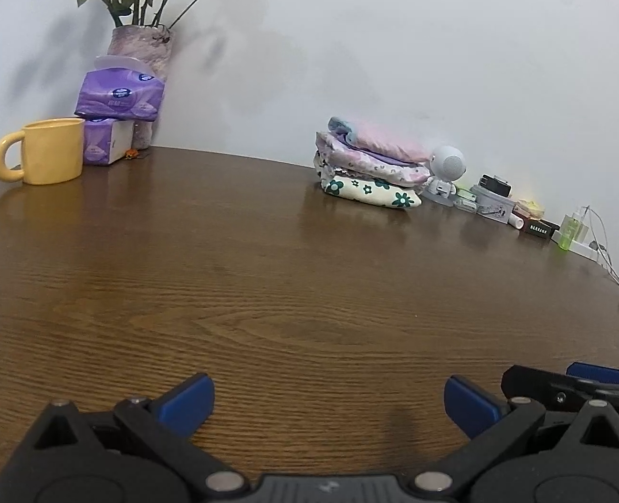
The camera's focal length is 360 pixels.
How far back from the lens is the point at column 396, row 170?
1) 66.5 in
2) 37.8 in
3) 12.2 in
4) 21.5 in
4) 21.5 in
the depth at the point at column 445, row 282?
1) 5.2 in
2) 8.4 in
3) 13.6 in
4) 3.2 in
3) 13.6 in
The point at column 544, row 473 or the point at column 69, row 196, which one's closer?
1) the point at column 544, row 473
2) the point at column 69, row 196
1) the point at column 544, row 473
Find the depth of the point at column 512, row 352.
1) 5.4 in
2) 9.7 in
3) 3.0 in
2) 9.7 in
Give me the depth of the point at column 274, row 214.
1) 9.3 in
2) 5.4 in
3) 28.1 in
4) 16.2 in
4) 16.2 in
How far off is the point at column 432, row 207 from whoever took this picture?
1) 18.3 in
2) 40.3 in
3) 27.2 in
3) 27.2 in
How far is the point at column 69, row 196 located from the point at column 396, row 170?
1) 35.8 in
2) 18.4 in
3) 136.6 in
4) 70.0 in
2) 18.4 in
